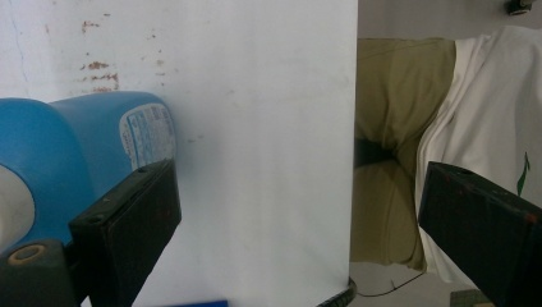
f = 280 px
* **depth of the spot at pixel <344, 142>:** 27.9 cm
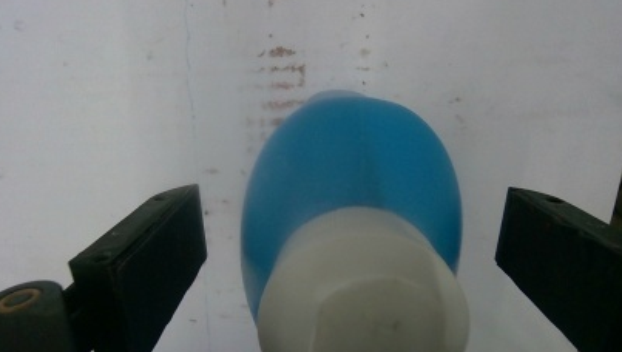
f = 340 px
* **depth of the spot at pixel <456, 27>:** 20.9 cm
